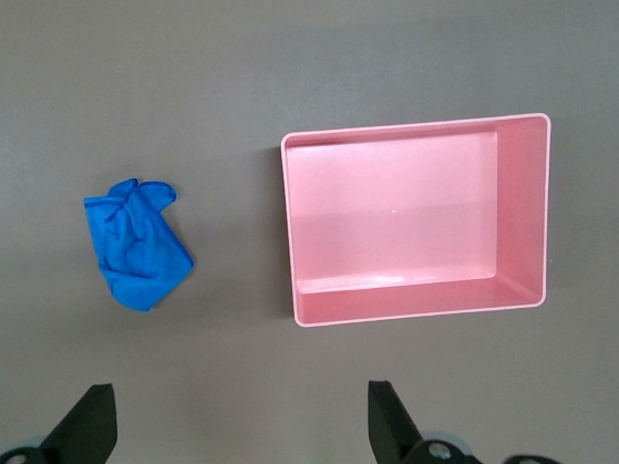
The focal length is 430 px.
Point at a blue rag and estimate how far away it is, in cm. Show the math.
Pixel: (143, 260)
Endpoints: (125, 181), (155, 304)
Apparent size = sqrt((155 - 125)**2 + (304 - 181)**2) = 127 px
True size ~ 18.2 cm
Distance from the camera = focal length * true size / apparent size = 430 * 18.2 / 127 = 61.6 cm
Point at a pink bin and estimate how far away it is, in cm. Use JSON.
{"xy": [416, 218], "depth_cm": 61.8}
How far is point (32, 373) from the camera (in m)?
0.659
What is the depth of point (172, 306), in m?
0.644
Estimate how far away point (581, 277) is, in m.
0.641
